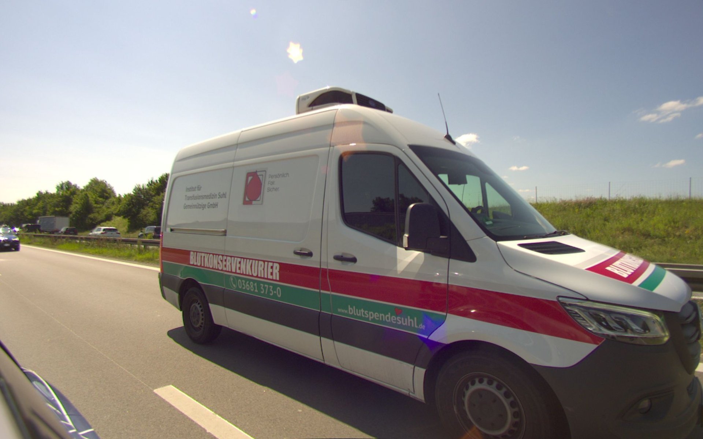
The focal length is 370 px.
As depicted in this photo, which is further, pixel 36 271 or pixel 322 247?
pixel 36 271

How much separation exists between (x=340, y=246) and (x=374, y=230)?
1.38m

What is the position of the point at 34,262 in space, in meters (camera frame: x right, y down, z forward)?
(-13.62, 1.87, 15.97)

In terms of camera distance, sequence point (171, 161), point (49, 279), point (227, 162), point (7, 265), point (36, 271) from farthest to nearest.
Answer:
point (7, 265) > point (36, 271) > point (49, 279) > point (171, 161) > point (227, 162)

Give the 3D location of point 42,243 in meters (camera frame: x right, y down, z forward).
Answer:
(-25.55, 2.02, 30.74)

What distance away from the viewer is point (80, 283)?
9.63 meters

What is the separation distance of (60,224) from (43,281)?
8229 centimetres

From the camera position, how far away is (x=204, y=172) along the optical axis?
4.57 meters

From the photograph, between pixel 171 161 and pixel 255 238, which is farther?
pixel 171 161

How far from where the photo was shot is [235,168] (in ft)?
14.3

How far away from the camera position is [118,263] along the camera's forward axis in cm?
1494

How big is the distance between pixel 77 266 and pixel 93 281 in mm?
5402

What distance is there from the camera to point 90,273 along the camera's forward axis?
11784mm

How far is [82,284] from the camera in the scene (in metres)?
9.38

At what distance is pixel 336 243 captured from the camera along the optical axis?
3.61 m

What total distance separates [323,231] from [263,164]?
1370mm

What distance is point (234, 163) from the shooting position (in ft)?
14.5

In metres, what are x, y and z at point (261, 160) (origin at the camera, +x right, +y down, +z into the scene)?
(-1.09, -0.73, 4.68)

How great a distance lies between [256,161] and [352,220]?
5.03 feet

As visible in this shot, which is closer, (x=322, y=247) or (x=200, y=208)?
(x=322, y=247)

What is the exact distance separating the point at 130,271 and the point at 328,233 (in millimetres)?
10828

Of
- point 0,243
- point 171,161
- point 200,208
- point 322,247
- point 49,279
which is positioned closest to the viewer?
point 322,247

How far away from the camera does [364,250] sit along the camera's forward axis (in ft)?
11.8
